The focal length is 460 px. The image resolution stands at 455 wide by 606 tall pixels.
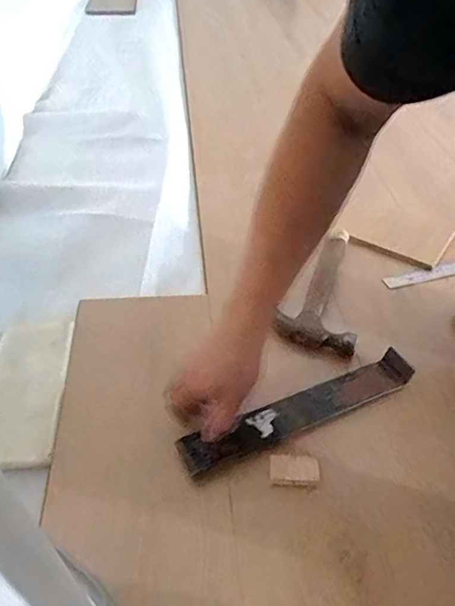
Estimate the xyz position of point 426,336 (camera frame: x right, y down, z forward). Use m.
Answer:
(0.299, 0.053, 0.699)

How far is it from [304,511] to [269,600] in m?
0.098

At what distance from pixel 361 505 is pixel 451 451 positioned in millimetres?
144

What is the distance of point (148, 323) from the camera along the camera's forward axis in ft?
2.304

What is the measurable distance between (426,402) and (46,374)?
1.688 ft

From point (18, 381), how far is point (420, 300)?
2.045ft

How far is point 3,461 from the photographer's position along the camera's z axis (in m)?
0.519

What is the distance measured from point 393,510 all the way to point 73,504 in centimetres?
35.4

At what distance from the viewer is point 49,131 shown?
1.195m

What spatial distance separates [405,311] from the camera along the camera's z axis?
74.3cm

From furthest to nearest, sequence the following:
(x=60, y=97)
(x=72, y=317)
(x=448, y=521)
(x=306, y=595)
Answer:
(x=60, y=97) → (x=72, y=317) → (x=448, y=521) → (x=306, y=595)

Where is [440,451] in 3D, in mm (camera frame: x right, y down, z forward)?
(258, 182, 549)

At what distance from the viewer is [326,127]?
0.461 metres

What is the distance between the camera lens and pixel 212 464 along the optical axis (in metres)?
0.510

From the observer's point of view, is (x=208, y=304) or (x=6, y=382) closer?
(x=6, y=382)

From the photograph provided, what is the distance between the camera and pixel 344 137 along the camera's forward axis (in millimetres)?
467

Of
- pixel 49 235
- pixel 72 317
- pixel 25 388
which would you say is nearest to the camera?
pixel 25 388

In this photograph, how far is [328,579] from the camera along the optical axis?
0.436m

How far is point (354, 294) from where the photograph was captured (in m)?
0.762

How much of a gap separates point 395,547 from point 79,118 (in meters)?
1.248

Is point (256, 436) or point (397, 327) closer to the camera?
point (256, 436)

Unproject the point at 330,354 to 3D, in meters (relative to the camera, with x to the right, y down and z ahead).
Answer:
(0.145, 0.075, 0.651)

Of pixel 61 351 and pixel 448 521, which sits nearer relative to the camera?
pixel 448 521
